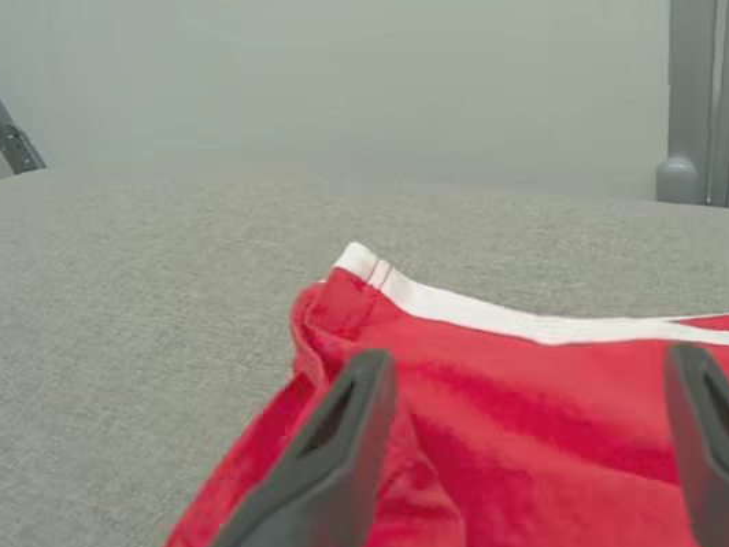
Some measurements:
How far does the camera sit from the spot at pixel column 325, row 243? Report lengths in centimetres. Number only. 35.6
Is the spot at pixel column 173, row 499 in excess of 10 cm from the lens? yes
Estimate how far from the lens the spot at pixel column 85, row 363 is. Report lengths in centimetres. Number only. 31.9
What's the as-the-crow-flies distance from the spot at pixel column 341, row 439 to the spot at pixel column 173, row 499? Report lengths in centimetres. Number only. 17.4
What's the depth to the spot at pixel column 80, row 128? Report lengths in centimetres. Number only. 106.9
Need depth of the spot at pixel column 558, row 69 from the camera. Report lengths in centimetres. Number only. 60.0
